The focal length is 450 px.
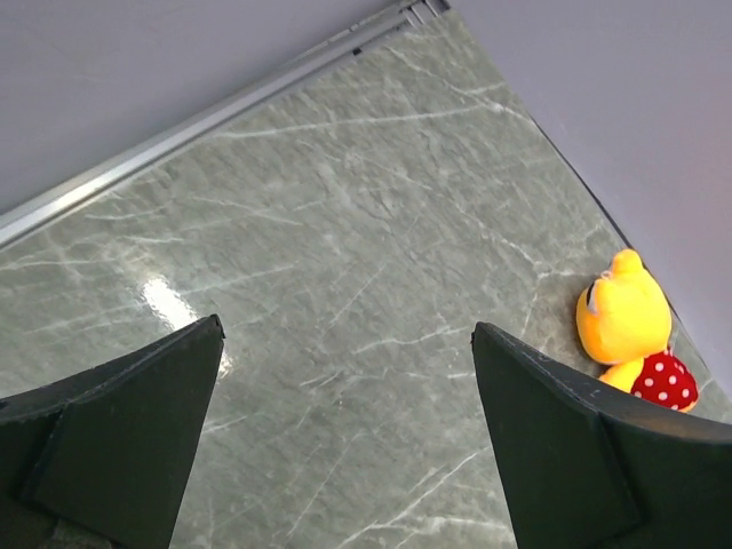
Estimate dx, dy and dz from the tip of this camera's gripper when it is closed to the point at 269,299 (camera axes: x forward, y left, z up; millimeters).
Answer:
(227, 74, -1)

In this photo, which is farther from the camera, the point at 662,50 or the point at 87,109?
the point at 662,50

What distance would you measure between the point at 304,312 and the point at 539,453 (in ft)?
1.010

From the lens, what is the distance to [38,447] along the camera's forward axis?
0.219 feet

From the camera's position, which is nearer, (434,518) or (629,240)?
(434,518)

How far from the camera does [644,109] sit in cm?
49.9

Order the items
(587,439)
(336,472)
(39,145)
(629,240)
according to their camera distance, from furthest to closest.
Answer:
(629,240) > (336,472) > (39,145) > (587,439)

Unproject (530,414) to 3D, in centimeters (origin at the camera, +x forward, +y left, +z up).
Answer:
(9.8, -3.6, -3.0)

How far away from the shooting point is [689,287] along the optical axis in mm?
603

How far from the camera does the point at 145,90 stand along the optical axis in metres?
0.333

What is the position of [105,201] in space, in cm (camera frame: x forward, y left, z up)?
(33.8, 19.7, 5.8)

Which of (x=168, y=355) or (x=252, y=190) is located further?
(x=252, y=190)

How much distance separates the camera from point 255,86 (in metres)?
0.423

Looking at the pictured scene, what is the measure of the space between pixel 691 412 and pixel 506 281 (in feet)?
1.131

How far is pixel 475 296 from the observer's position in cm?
47.4

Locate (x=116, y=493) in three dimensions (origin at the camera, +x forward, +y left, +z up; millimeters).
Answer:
(88, 49, -43)

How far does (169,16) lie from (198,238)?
0.157 metres

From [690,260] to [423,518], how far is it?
18.79 inches

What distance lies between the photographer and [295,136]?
1.386 ft

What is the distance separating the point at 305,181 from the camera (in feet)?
1.365

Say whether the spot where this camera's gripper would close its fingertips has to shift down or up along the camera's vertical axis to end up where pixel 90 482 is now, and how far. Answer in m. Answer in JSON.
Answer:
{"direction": "down", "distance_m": 0.019}

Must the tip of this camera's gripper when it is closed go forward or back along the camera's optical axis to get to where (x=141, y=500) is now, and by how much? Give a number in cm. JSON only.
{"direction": "back", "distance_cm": 5.2}

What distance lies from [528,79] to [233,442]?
0.535 m

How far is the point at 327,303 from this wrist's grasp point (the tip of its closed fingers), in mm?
251

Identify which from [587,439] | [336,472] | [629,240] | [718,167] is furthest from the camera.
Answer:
[629,240]

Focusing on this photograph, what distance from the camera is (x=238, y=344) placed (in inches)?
14.07

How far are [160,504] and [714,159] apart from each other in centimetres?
60.4
